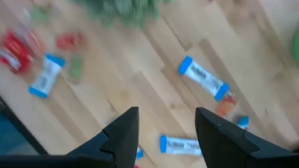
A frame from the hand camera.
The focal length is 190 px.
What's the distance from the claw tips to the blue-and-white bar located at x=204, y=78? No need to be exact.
About 24 centimeters
